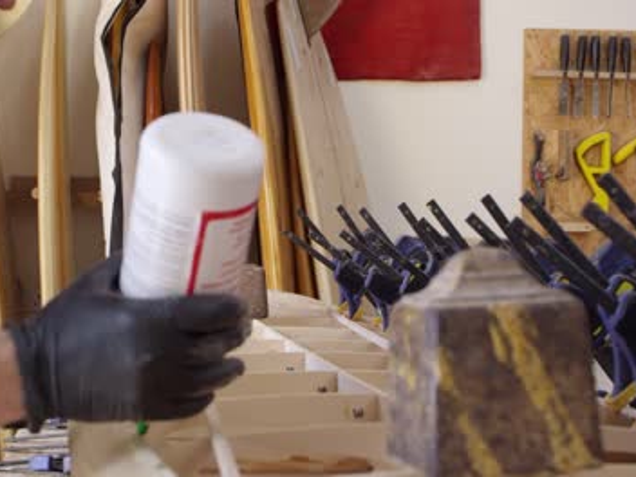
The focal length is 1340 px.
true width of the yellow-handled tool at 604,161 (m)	0.13
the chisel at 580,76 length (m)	0.25
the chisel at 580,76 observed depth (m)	4.04
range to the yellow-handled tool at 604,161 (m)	4.04
